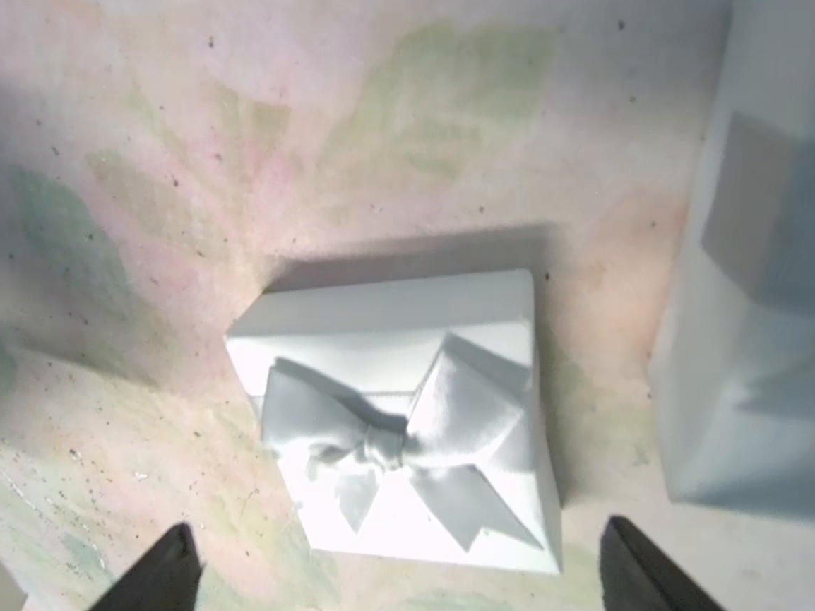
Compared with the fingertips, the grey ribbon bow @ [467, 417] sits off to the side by 1.7 centimetres right.
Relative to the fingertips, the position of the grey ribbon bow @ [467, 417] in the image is higher.
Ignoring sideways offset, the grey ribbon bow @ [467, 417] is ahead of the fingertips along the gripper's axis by 1.7 centimetres.
